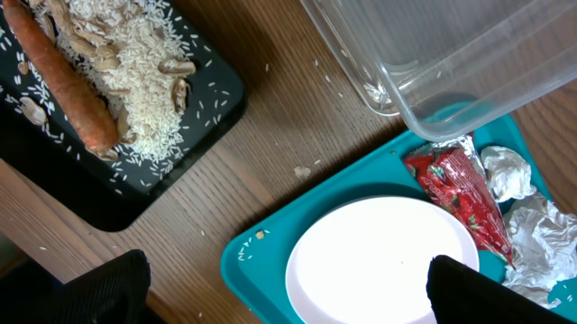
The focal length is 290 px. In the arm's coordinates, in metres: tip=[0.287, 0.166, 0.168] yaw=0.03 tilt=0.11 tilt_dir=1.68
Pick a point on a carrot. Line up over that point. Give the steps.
Carrot: pixel (83, 106)
Going straight down, the gripper lands at: (290, 134)
Offset right in the image ≈ -0.160 m
Offset up in the image ≈ 0.028 m
Image right, in the arm's axes = (cos(yaw), sin(yaw)) = (cos(0.03), sin(0.03)) = (1.000, 0.030)
Image up, in the arm's axes = (-sin(yaw), cos(yaw)) = (-0.030, 1.000)
Move = offset right × image right + offset up × image up = -0.160 × (1.000, 0.030) + 0.028 × (-0.030, 1.000) = (-0.161, 0.023) m
Goal = tip + move = (0.287, 0.166) + (-0.161, 0.023) = (0.126, 0.189) m
Distance to move = √((-0.161)² + 0.023²) = 0.163 m
Lined up to begin with (within 0.02 m)? 0.163 ≥ 0.02, so no
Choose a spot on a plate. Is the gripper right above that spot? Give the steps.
Plate: pixel (363, 253)
Going straight down, the gripper lands at: (290, 134)
Offset right in the image ≈ 0.075 m
Offset up in the image ≈ -0.121 m
Image right, in the arm's axes = (cos(yaw), sin(yaw)) = (cos(0.03), sin(0.03)) = (1.000, 0.030)
Image up, in the arm's axes = (-sin(yaw), cos(yaw)) = (-0.030, 1.000)
Move = offset right × image right + offset up × image up = 0.075 × (1.000, 0.030) + (-0.121) × (-0.030, 1.000) = (0.079, -0.119) m
Goal = tip + move = (0.287, 0.166) + (0.079, -0.119) = (0.366, 0.047) m
Distance to move = √(0.079² + (-0.119)²) = 0.143 m
Lined up (within 0.02 m)? 0.143 ≥ 0.02, so no
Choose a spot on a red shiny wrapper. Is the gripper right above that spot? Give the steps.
Red shiny wrapper: pixel (442, 167)
Going straight down, the gripper lands at: (290, 134)
Offset right in the image ≈ 0.124 m
Offset up in the image ≈ -0.019 m
Image right, in the arm's axes = (cos(yaw), sin(yaw)) = (cos(0.03), sin(0.03)) = (1.000, 0.030)
Image up, in the arm's axes = (-sin(yaw), cos(yaw)) = (-0.030, 1.000)
Move = offset right × image right + offset up × image up = 0.124 × (1.000, 0.030) + (-0.019) × (-0.030, 1.000) = (0.125, -0.015) m
Goal = tip + move = (0.287, 0.166) + (0.125, -0.015) = (0.412, 0.151) m
Distance to move = √(0.125² + (-0.015)²) = 0.126 m
Lined up (within 0.02 m)? 0.126 ≥ 0.02, so no
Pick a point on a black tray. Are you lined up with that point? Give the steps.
Black tray: pixel (73, 179)
Going straight down, the gripper lands at: (290, 134)
Offset right in the image ≈ -0.198 m
Offset up in the image ≈ -0.042 m
Image right, in the arm's axes = (cos(yaw), sin(yaw)) = (cos(0.03), sin(0.03)) = (1.000, 0.030)
Image up, in the arm's axes = (-sin(yaw), cos(yaw)) = (-0.030, 1.000)
Move = offset right × image right + offset up × image up = -0.198 × (1.000, 0.030) + (-0.042) × (-0.030, 1.000) = (-0.197, -0.048) m
Goal = tip + move = (0.287, 0.166) + (-0.197, -0.048) = (0.090, 0.118) m
Distance to move = √((-0.197)² + (-0.048)²) = 0.203 m
Lined up (within 0.02 m)? 0.203 ≥ 0.02, so no
